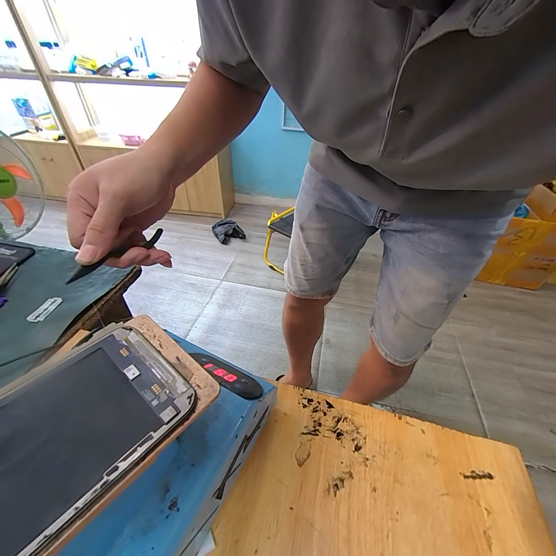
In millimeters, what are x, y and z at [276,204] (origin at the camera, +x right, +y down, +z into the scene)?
(-13, -560, 2079)

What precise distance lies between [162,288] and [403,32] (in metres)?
1.375

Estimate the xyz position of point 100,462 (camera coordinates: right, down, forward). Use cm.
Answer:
(-7.5, 7.8, 11.4)

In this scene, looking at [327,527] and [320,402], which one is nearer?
[327,527]

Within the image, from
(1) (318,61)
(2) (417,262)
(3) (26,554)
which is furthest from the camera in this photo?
(2) (417,262)

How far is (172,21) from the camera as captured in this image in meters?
1.520

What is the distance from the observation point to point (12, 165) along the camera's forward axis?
1.291 meters

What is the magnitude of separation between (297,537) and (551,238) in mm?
1769

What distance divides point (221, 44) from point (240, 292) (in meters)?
1.170

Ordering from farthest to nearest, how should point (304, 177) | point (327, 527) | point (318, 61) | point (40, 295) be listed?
point (304, 177) > point (40, 295) > point (318, 61) > point (327, 527)

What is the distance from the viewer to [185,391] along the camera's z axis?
5.47 inches

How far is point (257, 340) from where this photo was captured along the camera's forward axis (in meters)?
1.198

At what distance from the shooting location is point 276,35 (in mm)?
235

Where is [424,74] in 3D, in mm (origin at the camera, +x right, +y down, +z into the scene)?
(102, -142, 189)

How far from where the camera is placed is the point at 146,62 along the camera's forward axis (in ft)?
5.123

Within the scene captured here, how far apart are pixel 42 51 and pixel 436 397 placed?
2531mm

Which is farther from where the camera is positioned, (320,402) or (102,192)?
(320,402)

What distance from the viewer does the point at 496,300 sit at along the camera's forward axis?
1.481 meters

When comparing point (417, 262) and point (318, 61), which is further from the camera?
point (417, 262)

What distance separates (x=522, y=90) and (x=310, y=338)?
70.7 centimetres

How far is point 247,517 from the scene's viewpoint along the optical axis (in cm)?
20.6

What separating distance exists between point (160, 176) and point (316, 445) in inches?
11.98

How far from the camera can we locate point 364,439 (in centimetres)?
25.1
